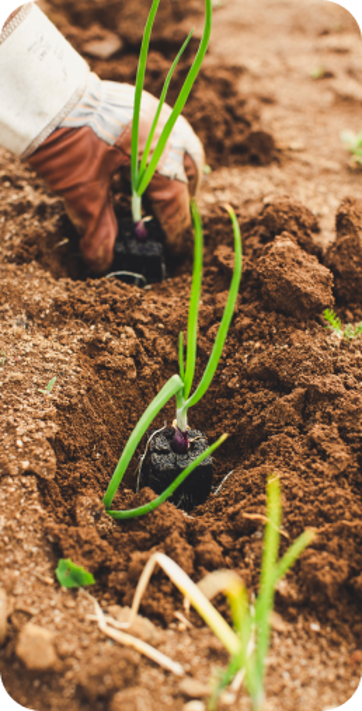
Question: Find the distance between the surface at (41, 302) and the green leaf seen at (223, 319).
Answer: 7.1 in

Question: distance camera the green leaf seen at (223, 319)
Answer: 13.5 in

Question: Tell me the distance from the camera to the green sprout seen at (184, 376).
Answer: 14.7 in

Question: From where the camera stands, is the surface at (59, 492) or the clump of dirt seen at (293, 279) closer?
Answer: the surface at (59, 492)

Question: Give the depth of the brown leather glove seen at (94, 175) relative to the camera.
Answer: 19.6 in

